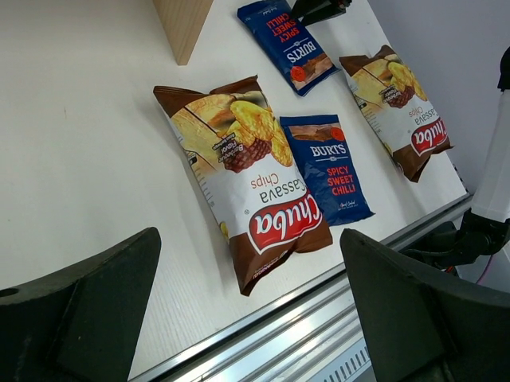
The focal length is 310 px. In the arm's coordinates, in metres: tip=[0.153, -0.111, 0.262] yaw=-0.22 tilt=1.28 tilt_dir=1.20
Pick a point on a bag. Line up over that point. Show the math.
Bag: pixel (268, 215)
Spot straight below the gripper: (155, 280)
Error right in the image ≈ 0.111 m
Error up in the image ≈ 0.078 m
Image right, in the arm's axes = (cos(yaw), sin(yaw)) = (cos(-0.22), sin(-0.22)) = (0.976, -0.218)
Image up, in the arm's axes = (-sin(yaw), cos(yaw)) = (0.218, 0.976)
Move = error right × image right + error up × image up = 0.111 × (0.976, -0.218) + 0.078 × (0.218, 0.976) = (0.125, 0.052) m
Target = tip + move = (0.153, -0.111) + (0.125, 0.052) = (0.278, -0.059) m
Distance to move = √(0.125² + 0.052²) = 0.135 m
Lined up before moving (within 0.02 m)? 0.135 ≥ 0.02, so no
